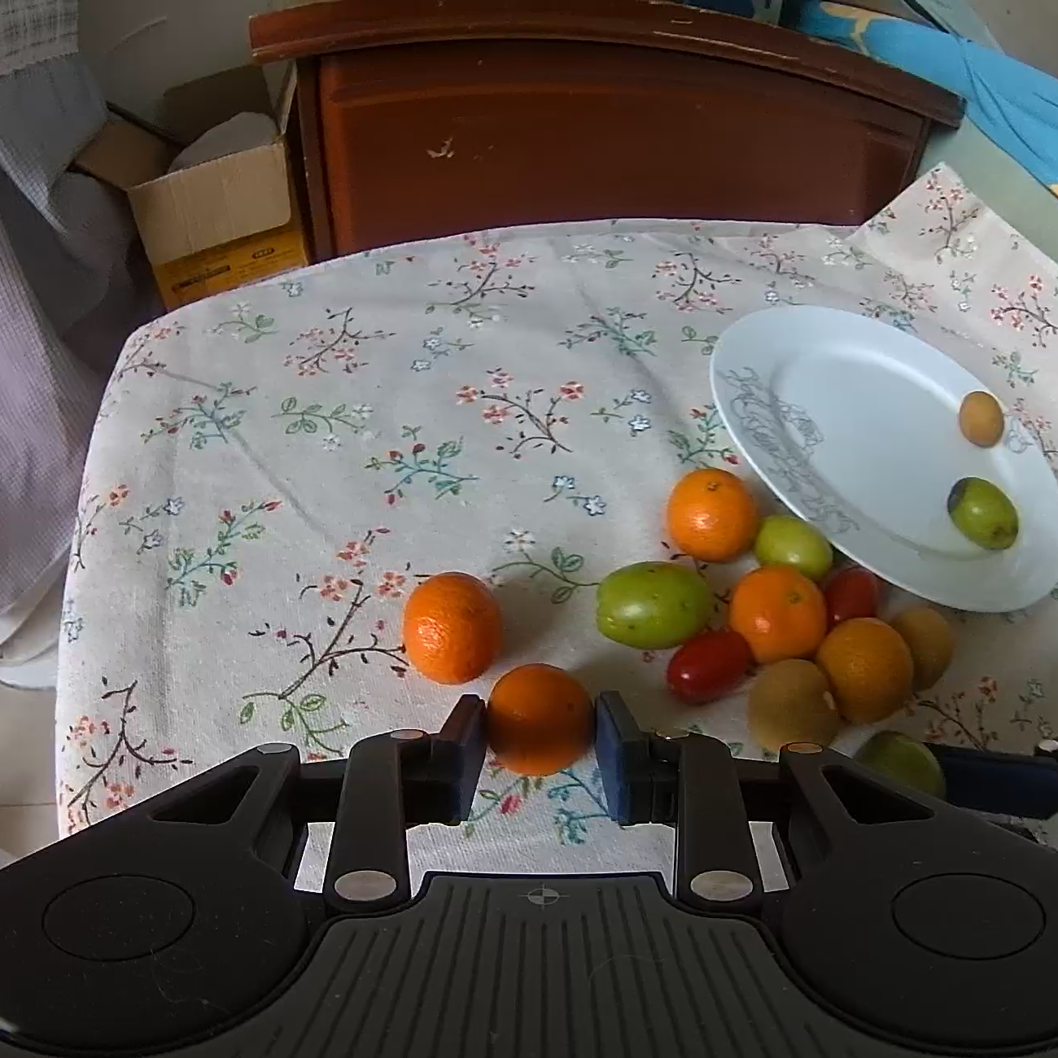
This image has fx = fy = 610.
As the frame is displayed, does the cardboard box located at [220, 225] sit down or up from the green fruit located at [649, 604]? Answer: up
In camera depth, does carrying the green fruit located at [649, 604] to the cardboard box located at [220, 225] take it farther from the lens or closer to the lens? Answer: farther
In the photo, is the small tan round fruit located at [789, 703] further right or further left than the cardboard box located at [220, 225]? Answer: right
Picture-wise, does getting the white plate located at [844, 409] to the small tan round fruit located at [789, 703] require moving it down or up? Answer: down
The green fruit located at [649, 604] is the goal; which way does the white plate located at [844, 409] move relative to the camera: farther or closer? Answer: closer
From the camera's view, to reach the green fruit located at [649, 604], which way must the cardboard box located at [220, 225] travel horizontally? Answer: right
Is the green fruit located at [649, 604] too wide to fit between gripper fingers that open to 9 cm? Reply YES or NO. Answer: NO.
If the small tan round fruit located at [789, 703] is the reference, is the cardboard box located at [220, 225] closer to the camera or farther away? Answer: farther
